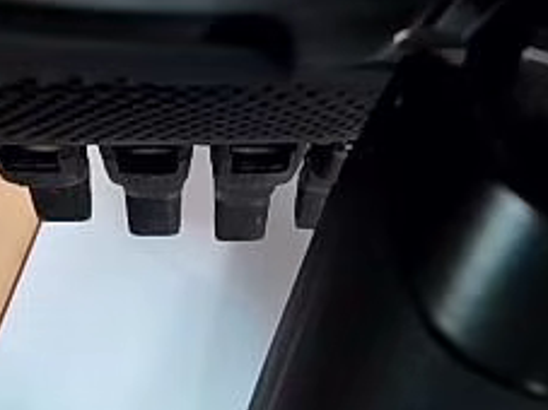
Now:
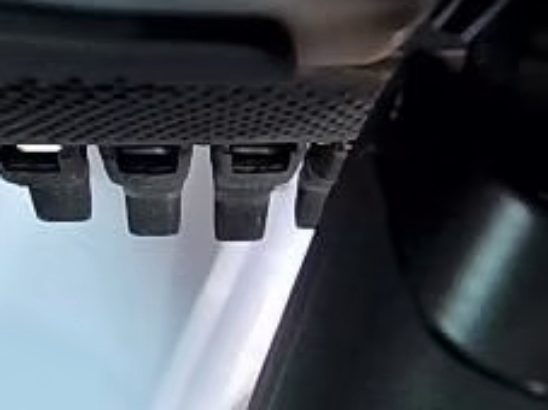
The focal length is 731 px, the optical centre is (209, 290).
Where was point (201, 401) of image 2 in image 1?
out of view
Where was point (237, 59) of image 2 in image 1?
on the gripper
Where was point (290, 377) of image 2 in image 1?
on the gripper
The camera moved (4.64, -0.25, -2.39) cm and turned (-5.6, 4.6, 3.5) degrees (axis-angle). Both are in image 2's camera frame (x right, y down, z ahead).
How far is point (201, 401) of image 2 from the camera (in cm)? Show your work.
In image 1: out of view, so can't triangulate
Depth by eye ≈ 24.3 cm
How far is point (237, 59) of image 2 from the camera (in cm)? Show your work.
In image 1: it moves with the camera, so can't triangulate
Depth by eye ≈ 5.7 cm
